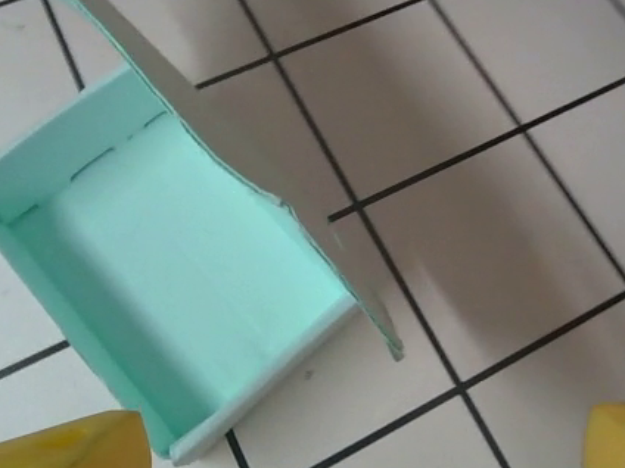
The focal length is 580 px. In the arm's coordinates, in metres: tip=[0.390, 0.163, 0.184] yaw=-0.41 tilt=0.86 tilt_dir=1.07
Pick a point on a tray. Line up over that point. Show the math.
Tray: pixel (159, 261)
Going straight down, the gripper lands at: (323, 456)
Error right in the picture ≈ -0.078 m
Error up in the picture ≈ 0.087 m
Picture right, in the arm's axes = (cos(yaw), sin(yaw)) = (cos(-0.41), sin(-0.41)) = (0.917, -0.399)
Picture up, in the arm's axes = (-sin(yaw), cos(yaw)) = (0.399, 0.917)
Move = error right · picture right + error up · picture up = -0.078 · (0.917, -0.399) + 0.087 · (0.399, 0.917) = (-0.037, 0.111) m
New position = tip + move = (0.390, 0.163) + (-0.037, 0.111) = (0.353, 0.274) m
Distance to move = √((-0.037)² + 0.111²) = 0.117 m
Already lined up (within 0.02 m)? 0.117 ≥ 0.02, so no
